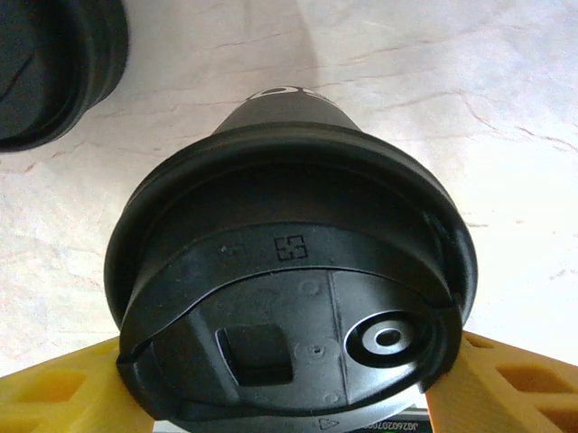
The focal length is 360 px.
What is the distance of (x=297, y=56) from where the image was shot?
0.168 metres

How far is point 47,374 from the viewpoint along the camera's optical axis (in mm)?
70

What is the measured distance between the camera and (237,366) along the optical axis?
74 millimetres

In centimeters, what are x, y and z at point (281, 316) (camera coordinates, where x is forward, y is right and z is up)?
(6.5, -0.1, -1.8)

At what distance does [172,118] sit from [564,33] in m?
0.187

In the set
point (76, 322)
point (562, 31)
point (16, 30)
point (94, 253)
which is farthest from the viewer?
point (76, 322)

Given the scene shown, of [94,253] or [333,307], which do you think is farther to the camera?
[94,253]

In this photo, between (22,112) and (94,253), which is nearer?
(22,112)

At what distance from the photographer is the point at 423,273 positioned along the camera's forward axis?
0.202ft

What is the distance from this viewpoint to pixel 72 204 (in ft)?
0.745

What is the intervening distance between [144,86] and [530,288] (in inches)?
9.99

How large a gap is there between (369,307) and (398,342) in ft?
0.043

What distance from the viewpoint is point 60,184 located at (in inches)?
8.69

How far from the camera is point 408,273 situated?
6.1 centimetres

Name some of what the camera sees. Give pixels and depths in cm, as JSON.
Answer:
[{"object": "takeout coffee", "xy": [289, 299], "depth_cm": 6.3}]

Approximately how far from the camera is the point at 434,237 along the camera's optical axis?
0.073m

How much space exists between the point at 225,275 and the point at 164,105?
0.155 metres

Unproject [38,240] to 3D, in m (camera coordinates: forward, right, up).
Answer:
(0.246, -0.172, -0.016)
